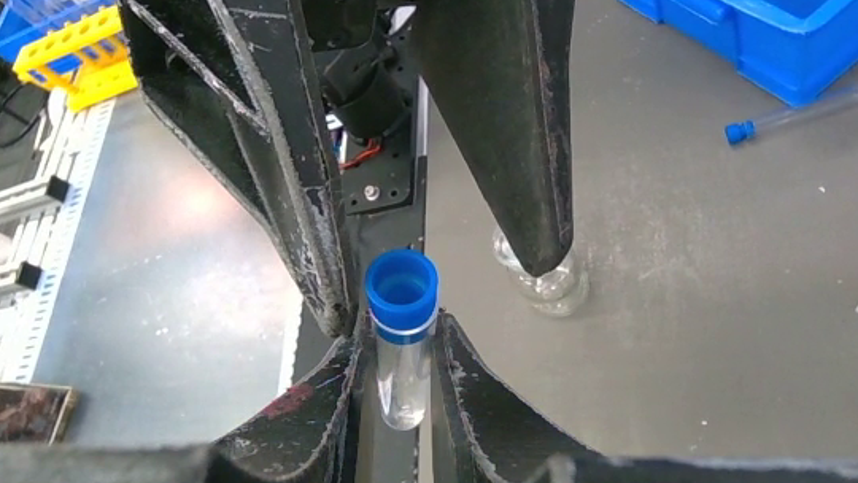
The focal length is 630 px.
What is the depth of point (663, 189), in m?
0.444
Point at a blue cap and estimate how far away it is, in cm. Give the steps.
Location: (402, 283)
Opposite edges: (367, 296), (436, 296)
Span in pixels = 436 - 367 = 69 px
Real span ≈ 1.3 cm
Distance from the camera = focal length · real span / span in pixels = 630 · 1.3 / 69 = 11.9 cm
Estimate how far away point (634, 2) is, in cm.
50.7
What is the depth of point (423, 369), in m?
0.131
